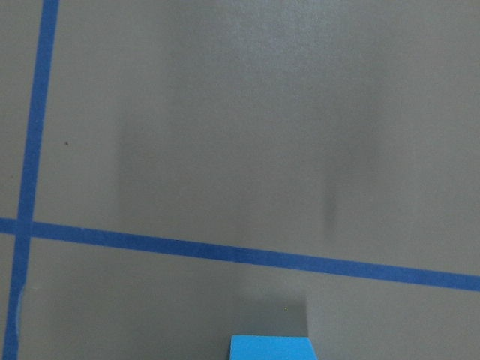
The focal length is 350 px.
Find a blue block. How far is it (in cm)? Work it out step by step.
Pixel: (245, 346)
Edges: (230, 347), (312, 347)
Span in pixels = 312 - 230 = 82 px
Physical span: about 5.1 cm
Distance from the camera = focal length * physical span / span in pixels = 350 * 5.1 / 82 = 21.8 cm
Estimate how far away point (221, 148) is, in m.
0.22
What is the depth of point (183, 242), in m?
0.22
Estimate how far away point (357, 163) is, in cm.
21.9
